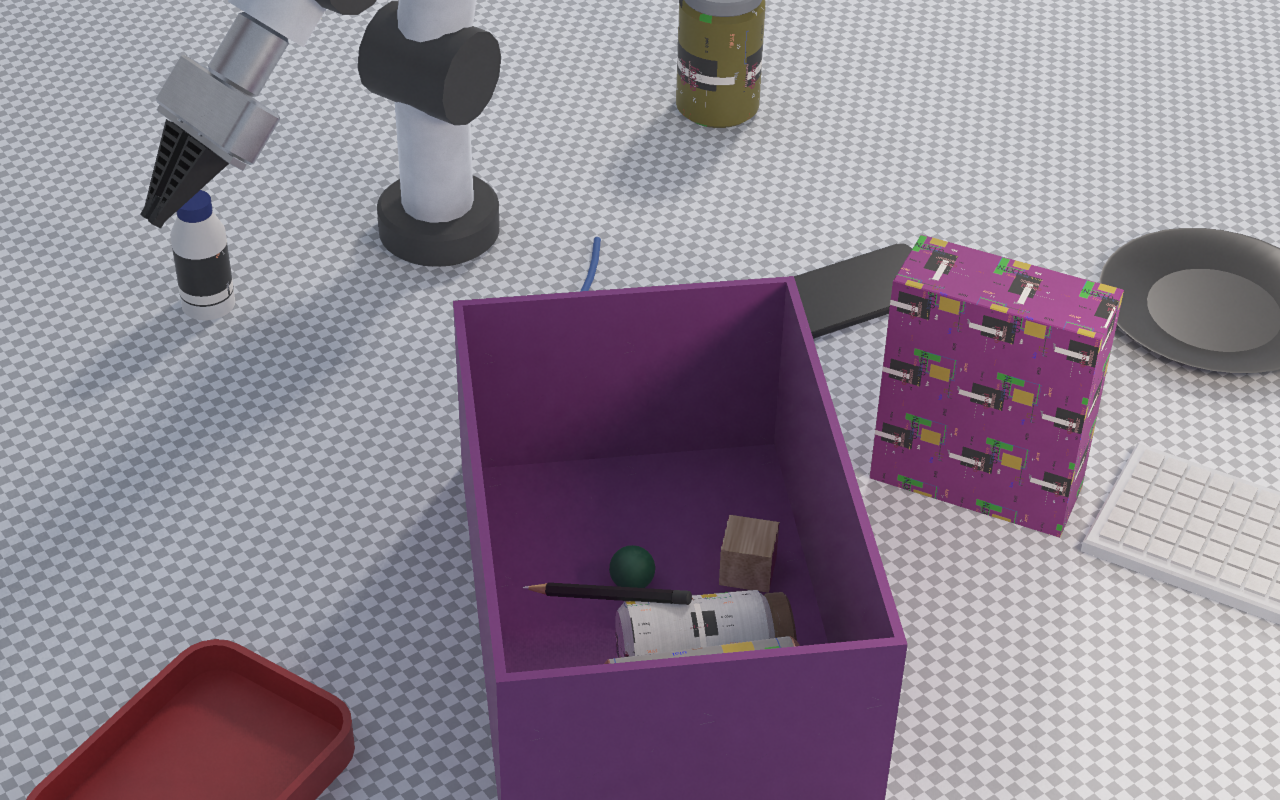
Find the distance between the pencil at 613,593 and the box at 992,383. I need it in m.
Approximately 0.33 m.
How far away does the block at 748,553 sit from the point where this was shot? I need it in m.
I'd estimate 1.58 m.
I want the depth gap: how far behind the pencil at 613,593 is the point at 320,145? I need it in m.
Estimated 0.54 m.
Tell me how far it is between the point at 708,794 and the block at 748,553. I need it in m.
The distance is about 0.23 m.
